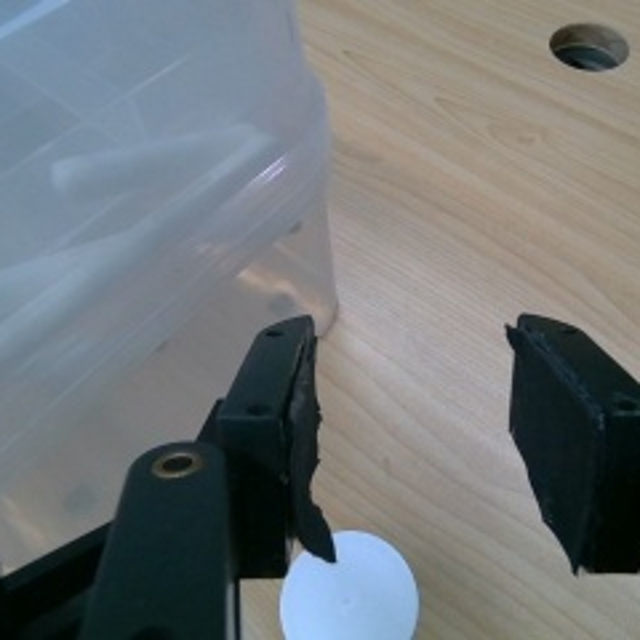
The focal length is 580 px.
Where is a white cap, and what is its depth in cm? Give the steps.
Pixel: (350, 601)
Edges: (284, 585), (414, 585)
Apparent size = 414 - 284 = 130 px
Physical size: about 3.8 cm
Depth = focal length * physical size / apparent size = 580 * 3.8 / 130 = 17.0 cm
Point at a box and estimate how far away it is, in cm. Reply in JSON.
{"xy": [68, 148], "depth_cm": 13.5}
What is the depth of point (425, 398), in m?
0.253
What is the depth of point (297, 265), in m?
0.222
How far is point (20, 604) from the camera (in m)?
0.061
